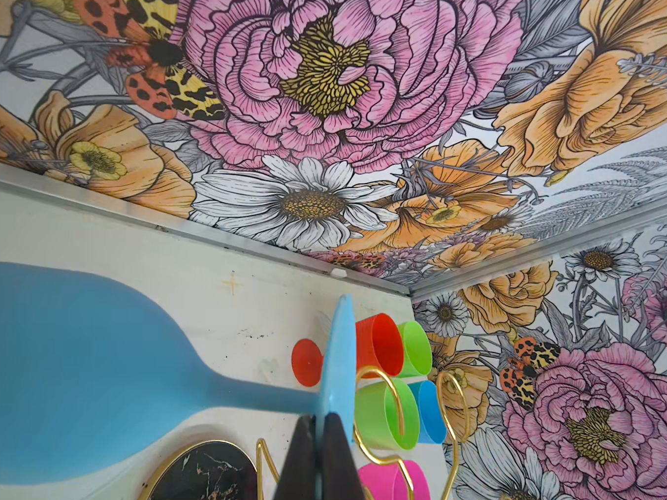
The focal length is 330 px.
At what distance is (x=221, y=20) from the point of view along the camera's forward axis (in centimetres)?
26.9

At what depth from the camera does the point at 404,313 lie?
0.896m

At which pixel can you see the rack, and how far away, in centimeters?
[398,412], 47.5 centimeters

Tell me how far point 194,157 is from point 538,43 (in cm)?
39.0

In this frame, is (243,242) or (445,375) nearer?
(243,242)

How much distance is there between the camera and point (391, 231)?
65.4cm

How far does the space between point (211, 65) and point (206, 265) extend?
273 mm

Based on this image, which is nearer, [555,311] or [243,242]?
[243,242]

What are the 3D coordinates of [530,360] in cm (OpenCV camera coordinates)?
(46.2, 24.4, 80.5)

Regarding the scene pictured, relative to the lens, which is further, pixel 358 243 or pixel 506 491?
pixel 506 491

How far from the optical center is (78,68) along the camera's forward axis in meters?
0.284

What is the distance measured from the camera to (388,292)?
889mm

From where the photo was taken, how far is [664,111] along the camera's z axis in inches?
18.16

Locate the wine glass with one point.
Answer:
(27, 371)

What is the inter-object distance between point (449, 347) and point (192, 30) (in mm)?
898

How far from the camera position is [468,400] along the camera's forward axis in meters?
0.874

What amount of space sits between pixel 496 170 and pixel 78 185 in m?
0.592

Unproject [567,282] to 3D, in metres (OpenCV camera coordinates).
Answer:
(0.536, 0.070, 0.789)

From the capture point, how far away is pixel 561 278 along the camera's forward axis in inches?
31.41
